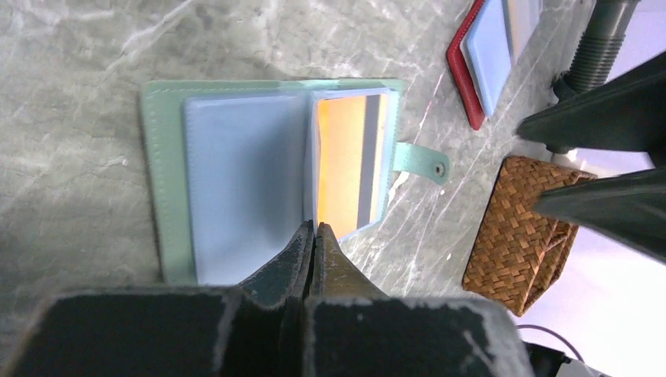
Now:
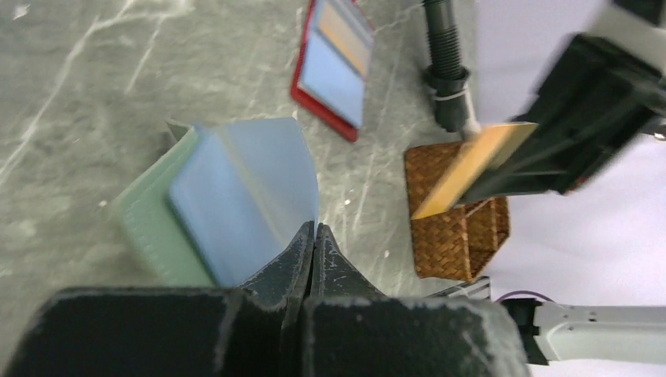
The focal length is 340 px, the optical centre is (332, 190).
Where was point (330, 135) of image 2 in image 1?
[458, 114]
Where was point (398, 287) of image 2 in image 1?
[443, 292]
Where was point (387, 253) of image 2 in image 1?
[449, 256]
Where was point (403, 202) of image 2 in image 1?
[482, 208]
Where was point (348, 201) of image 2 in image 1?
[443, 191]
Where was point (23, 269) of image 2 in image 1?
[138, 163]
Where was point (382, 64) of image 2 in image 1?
[529, 52]
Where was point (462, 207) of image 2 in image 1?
[546, 240]
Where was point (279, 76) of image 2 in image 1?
[445, 27]
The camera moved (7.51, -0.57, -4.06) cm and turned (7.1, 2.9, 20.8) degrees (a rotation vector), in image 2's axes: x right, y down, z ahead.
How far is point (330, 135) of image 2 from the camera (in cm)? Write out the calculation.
Match in image 1: (458, 114)
Lens distortion: small
With the camera's turn undone = (458, 114) rotated by (-7.1, -2.9, -20.8) degrees = (410, 122)
Parallax in x = 410 - 330 = 80 px
Pixels from centre = 410 - 332 = 78 px
Depth = (focal length × move right - pixels from centre × move ahead) / parallax = (340 × 7.51 - 78 × (-4.06)) / 80 = (2553.4 - (-316.68)) / 80 = 2870.08 / 80 = 35.9 cm
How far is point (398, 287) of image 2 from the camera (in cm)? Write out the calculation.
Match in image 1: (443, 292)
Lens distortion: small
With the camera's turn undone = (443, 292) rotated by (-7.1, -2.9, -20.8) degrees = (465, 292)
Parallax in x = 465 - 398 = 67 px
Pixels from centre = 465 - 332 = 133 px
Depth = (focal length × move right - pixels from centre × move ahead) / parallax = (340 × 7.51 - 133 × (-4.06)) / 67 = (2553.4 - (-539.98)) / 67 = 3093.38 / 67 = 46.2 cm
